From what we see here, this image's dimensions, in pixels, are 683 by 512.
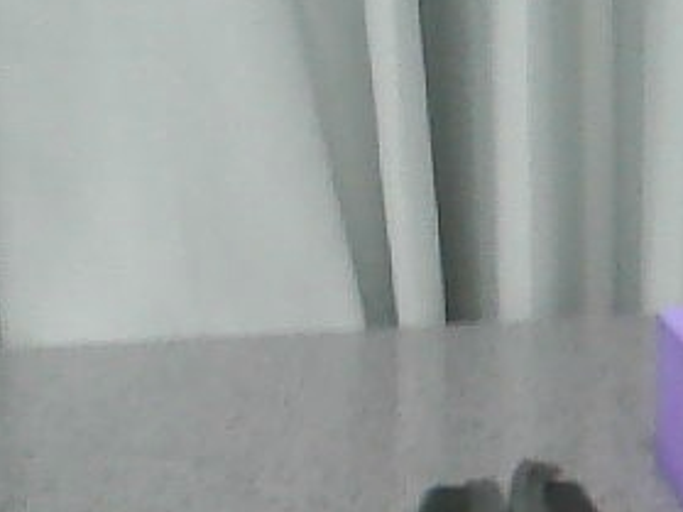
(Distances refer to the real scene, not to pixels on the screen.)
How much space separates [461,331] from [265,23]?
7.68 inches

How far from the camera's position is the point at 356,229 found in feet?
2.239

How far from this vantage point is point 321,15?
0.656 metres

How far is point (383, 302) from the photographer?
2.267ft

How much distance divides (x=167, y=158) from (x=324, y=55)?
0.331 ft

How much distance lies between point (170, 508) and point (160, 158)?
0.858ft

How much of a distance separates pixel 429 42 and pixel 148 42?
0.149m

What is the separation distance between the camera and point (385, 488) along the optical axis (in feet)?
1.489

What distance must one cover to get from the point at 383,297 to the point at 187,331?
0.110 m

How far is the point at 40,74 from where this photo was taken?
661mm

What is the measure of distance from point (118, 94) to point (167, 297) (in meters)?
0.113

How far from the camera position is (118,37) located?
65.3 cm

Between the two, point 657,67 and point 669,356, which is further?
point 657,67

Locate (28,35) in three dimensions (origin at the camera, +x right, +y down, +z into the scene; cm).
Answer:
(-16.0, -11.4, 65.7)

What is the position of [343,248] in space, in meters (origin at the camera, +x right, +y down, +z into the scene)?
(0.002, -0.004, 0.676)

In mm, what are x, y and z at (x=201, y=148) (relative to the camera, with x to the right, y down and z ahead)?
(-74, -58, 664)

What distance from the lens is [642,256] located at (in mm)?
682

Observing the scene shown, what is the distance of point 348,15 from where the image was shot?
657 millimetres

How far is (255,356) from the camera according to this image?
639 millimetres

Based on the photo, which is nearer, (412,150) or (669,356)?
(669,356)

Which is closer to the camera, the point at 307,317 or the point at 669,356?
the point at 669,356
